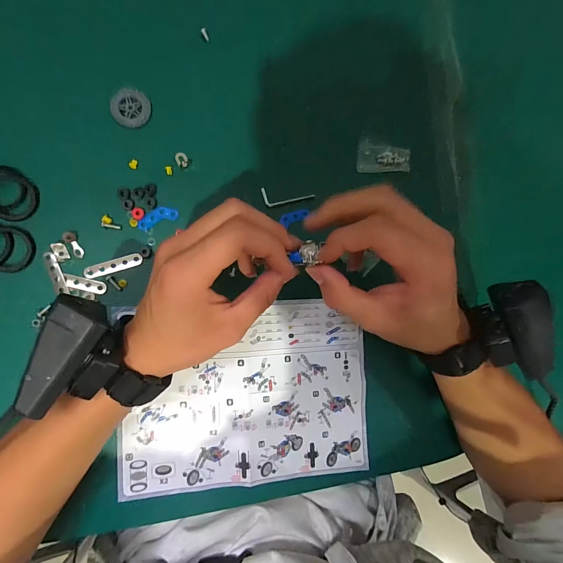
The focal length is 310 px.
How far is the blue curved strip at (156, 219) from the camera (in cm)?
28.0
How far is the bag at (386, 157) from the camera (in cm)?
31.9
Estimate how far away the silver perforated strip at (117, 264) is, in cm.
27.4
